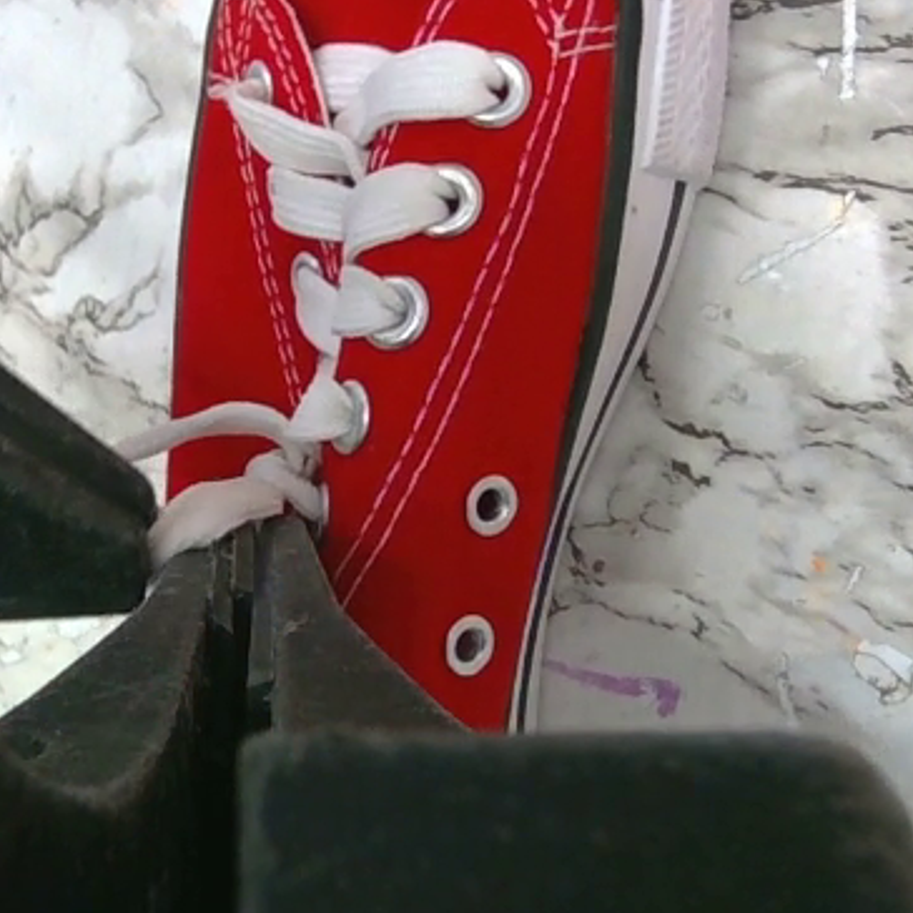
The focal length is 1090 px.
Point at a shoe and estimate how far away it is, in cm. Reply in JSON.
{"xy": [467, 51], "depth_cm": 14.1}
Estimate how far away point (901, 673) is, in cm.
15.3
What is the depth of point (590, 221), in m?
0.149
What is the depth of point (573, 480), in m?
0.164
